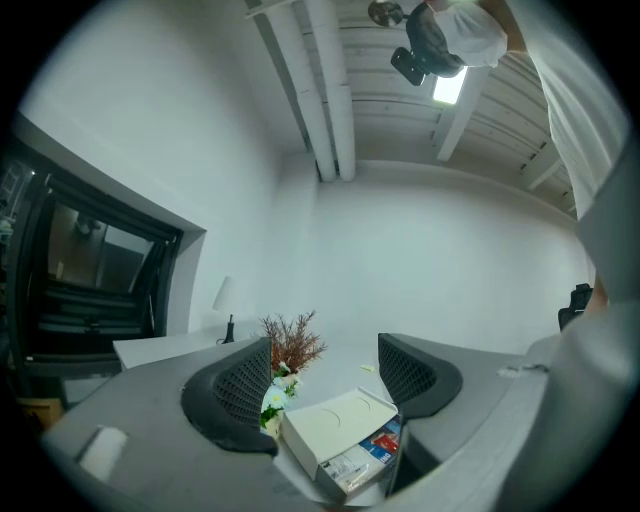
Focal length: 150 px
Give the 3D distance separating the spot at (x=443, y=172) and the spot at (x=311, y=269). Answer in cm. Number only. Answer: 185.4
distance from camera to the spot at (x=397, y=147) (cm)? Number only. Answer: 141.6
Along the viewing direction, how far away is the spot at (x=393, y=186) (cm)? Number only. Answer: 144.0
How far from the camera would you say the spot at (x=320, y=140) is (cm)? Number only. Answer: 111.5
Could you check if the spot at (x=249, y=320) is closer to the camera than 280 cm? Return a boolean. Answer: true
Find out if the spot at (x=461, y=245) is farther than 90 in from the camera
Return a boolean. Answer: false
